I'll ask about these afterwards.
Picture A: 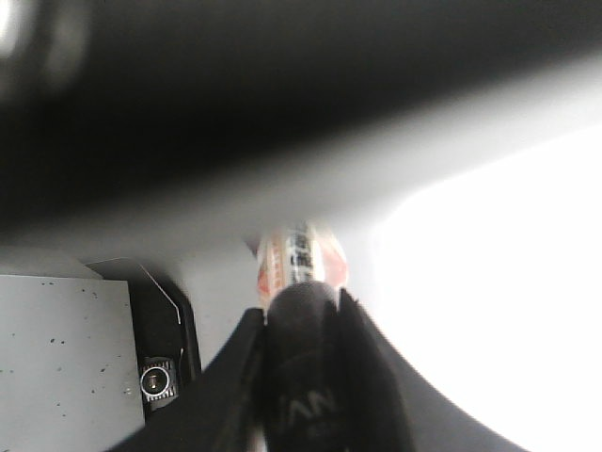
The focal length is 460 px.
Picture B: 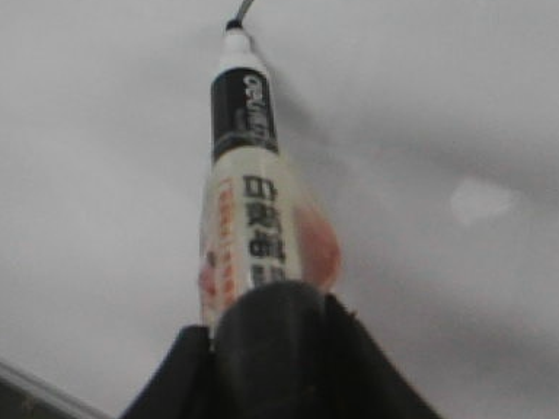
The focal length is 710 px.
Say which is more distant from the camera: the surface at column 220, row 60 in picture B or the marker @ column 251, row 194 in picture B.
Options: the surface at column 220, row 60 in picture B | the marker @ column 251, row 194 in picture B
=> the surface at column 220, row 60 in picture B
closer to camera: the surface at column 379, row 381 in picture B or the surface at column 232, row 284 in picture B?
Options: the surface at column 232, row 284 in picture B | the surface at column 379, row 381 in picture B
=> the surface at column 379, row 381 in picture B
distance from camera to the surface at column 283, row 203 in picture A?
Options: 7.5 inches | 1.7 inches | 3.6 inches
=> 7.5 inches
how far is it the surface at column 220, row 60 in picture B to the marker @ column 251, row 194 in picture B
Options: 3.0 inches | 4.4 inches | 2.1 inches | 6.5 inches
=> 2.1 inches
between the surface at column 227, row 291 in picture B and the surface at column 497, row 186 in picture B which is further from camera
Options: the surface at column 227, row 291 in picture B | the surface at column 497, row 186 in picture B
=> the surface at column 497, row 186 in picture B
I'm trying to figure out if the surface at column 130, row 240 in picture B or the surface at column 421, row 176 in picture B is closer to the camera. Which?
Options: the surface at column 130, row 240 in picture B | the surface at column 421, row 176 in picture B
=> the surface at column 421, row 176 in picture B
